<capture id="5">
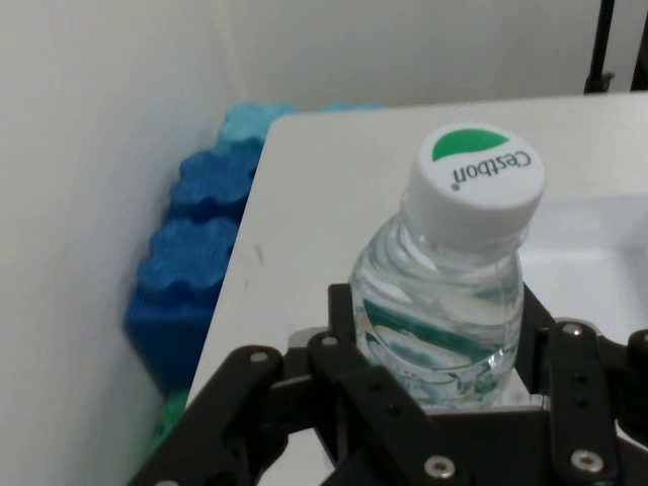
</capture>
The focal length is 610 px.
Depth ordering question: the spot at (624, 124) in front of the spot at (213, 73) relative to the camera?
yes
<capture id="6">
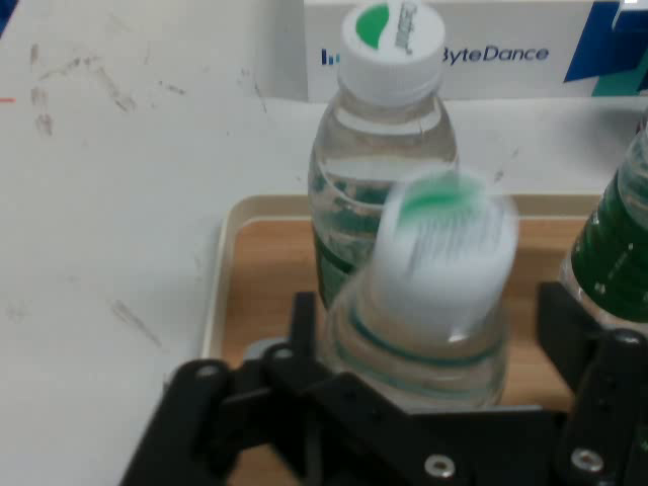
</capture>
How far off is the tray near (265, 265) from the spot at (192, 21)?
The estimated distance from the tray near (265, 265) to the spot at (192, 21) is 23.4 cm.
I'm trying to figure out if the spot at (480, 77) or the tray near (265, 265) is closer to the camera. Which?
Of the two, the spot at (480, 77) and the tray near (265, 265), the one nearest the camera is the tray near (265, 265).
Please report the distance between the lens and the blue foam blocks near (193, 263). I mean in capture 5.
The estimated depth of the blue foam blocks near (193, 263) from the camera is 74.3 cm.
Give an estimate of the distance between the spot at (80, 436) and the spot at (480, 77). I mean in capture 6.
Straight-line distance, the spot at (80, 436) to the spot at (480, 77): 32.1 cm.
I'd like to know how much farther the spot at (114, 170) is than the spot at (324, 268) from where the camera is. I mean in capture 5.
Relative to the spot at (324, 268), the spot at (114, 170) is further back by 10.2 cm.
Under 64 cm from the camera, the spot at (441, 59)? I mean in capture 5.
no
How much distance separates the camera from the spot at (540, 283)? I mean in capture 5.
The photo places the spot at (540, 283) at a depth of 58.4 cm.
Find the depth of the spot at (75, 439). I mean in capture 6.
Along the camera's viewing axis, the spot at (75, 439) is 29.3 cm out.
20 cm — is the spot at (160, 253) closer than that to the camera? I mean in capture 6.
no
